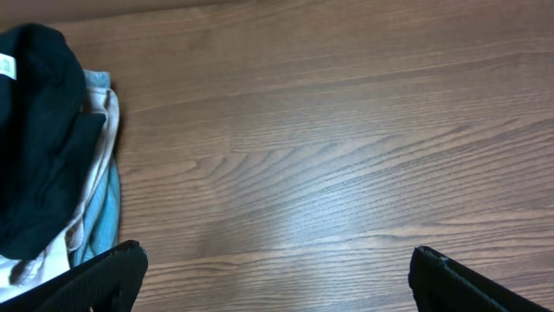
Q: What distance along the pointing axis separates the jaws from the black garment at (x=48, y=133)? Reply in plain English.
A: Approx. 16.8cm.
Q: From the wrist camera, does the black garment at (x=48, y=133) show up left or right of the gripper? Reply in plain English.
A: Left, as far as I can tell.
